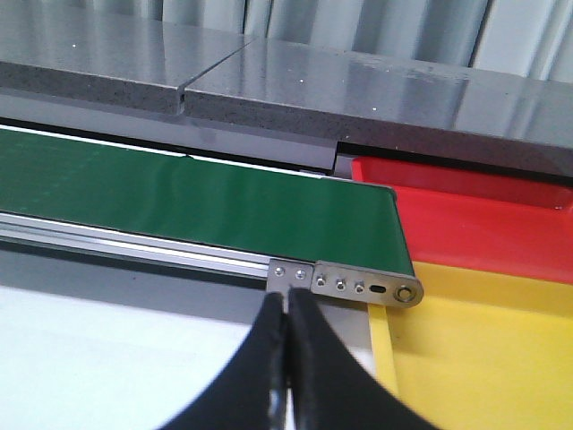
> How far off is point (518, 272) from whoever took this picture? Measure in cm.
40.8 cm.
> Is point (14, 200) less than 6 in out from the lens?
No.
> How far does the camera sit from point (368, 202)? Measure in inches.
16.5 in.
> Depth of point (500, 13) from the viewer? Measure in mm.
1086 mm.
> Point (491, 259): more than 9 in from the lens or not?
Yes.
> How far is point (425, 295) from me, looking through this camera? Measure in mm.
411 mm.
